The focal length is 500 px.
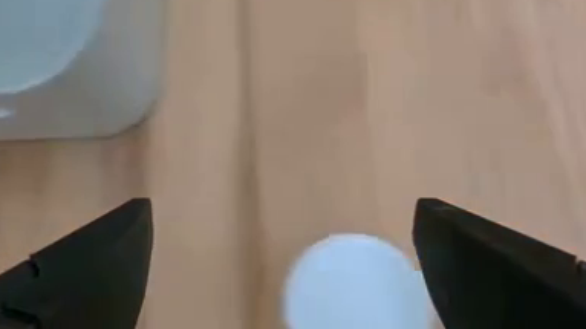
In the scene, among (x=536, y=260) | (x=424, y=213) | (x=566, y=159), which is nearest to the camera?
(x=536, y=260)

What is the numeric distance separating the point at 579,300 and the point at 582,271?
0.033ft

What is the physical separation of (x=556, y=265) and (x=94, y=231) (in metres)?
0.072

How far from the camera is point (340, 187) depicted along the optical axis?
20.8 centimetres

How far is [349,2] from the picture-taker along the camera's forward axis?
22.4 centimetres

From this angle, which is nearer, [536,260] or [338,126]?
[536,260]

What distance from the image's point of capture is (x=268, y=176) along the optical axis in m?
0.210

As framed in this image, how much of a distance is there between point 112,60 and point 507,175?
0.513 feet

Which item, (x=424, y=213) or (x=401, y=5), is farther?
(x=401, y=5)

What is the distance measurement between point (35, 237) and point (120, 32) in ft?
0.358

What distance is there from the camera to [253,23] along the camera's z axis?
22.5cm

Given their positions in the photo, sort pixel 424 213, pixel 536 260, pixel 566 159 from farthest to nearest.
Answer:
1. pixel 566 159
2. pixel 424 213
3. pixel 536 260

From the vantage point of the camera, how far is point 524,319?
0.253ft

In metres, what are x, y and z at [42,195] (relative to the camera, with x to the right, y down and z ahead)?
(-0.113, 0.014, 0.213)

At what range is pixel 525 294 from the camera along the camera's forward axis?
3.00 inches

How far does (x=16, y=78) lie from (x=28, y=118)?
0.068 m

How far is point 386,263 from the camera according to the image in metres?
0.182

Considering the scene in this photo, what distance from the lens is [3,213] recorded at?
0.695ft

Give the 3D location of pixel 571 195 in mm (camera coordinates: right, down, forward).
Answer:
(106, 11, 204)

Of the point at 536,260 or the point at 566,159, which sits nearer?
the point at 536,260

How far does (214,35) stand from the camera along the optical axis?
8.84 inches

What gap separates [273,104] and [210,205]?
0.051 m

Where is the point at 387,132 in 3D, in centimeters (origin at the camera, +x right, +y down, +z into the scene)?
(3.9, -1.4, 21.2)
